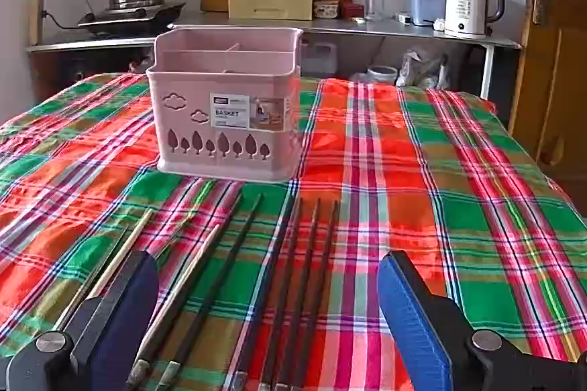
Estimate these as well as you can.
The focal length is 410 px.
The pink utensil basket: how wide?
approximately 14.7 cm

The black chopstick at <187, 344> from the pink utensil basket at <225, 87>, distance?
approximately 23.5 cm

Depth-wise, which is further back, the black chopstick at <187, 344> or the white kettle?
the white kettle

